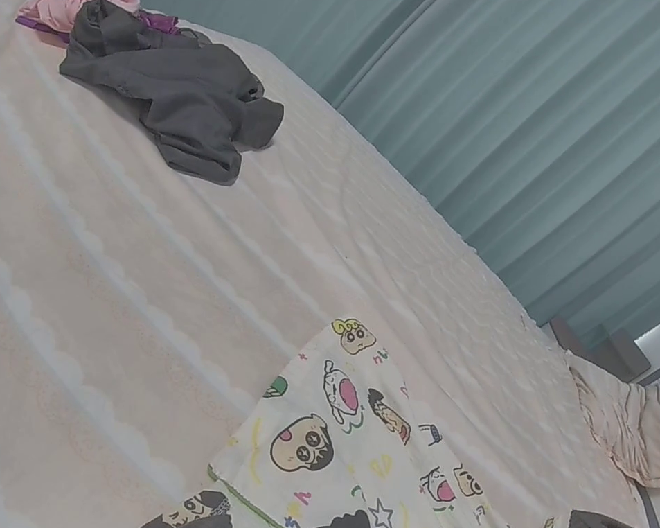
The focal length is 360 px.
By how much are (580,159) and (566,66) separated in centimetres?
37.1

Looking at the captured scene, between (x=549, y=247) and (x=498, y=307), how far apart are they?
2.255 ft

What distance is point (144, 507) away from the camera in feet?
0.503

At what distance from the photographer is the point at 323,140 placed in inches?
33.75

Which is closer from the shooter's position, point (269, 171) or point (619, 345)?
point (269, 171)

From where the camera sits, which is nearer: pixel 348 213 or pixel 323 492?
pixel 323 492

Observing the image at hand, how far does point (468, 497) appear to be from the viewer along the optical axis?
281 mm

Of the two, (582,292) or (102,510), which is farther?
(582,292)

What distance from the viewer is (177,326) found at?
257 millimetres

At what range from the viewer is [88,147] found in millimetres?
336

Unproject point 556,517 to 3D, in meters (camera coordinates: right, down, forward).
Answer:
(0.302, 0.338, 0.341)

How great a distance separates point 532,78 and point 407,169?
2.030ft

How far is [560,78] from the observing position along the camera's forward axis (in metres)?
1.165

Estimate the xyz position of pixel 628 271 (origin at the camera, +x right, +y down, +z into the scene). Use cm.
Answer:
(126.8, -2.6, 122.5)

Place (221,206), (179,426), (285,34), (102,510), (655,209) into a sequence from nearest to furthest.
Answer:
(102,510)
(179,426)
(221,206)
(655,209)
(285,34)

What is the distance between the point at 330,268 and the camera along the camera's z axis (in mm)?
445

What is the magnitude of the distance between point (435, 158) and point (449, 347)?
1.116 m

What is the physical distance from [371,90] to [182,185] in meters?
1.288

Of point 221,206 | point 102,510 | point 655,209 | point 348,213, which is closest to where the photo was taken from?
point 102,510

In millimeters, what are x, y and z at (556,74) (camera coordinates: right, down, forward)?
(820, -778, 1167)

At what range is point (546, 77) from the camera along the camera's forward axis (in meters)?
1.185

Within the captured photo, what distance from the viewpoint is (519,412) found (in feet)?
1.674

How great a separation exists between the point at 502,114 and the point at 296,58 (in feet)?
2.975
